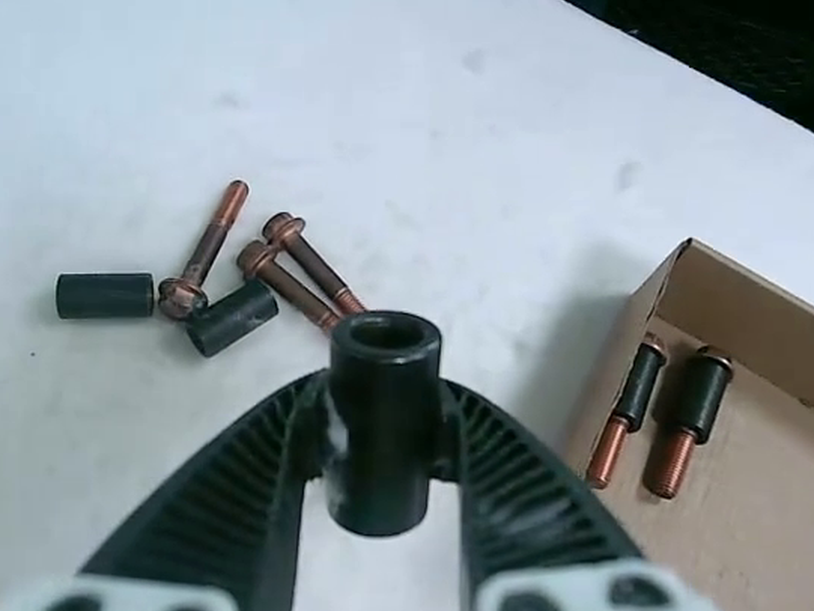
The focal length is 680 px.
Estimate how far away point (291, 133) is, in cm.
35.8
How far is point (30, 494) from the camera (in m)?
0.240
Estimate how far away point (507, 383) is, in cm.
31.1
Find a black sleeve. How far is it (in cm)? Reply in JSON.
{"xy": [387, 363], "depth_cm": 11.6}
